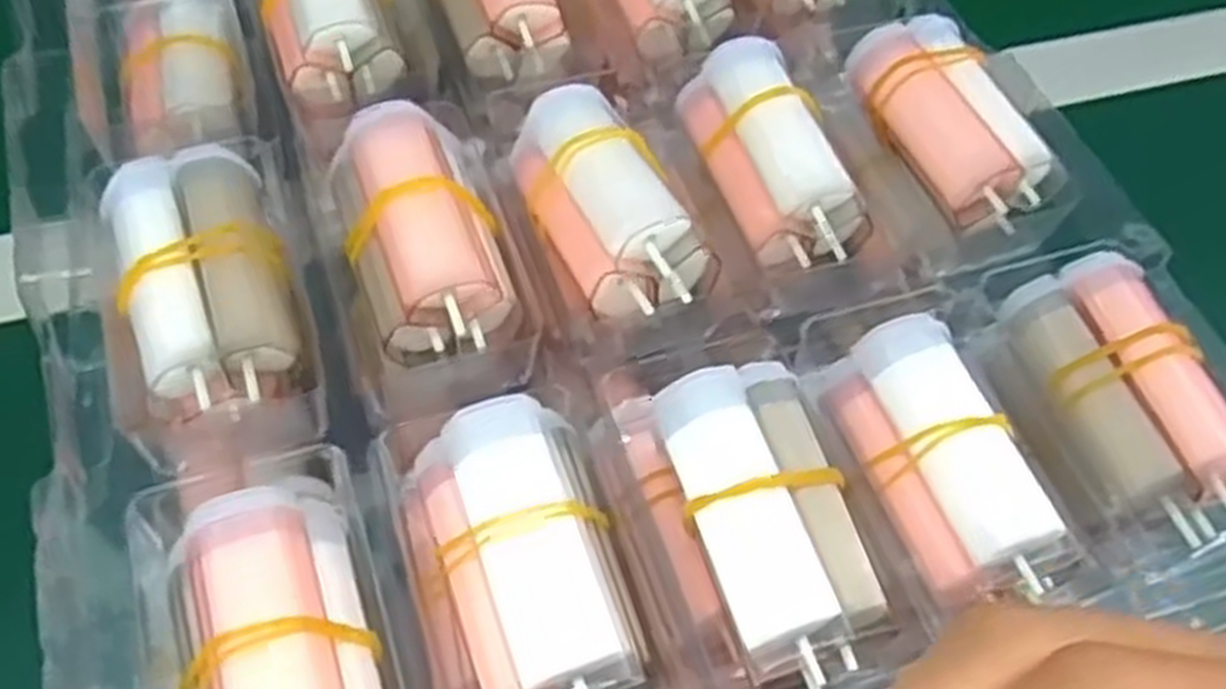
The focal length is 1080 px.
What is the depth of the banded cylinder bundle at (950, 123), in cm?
31.1
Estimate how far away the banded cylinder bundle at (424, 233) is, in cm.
27.4
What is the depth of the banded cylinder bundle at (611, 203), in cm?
27.8
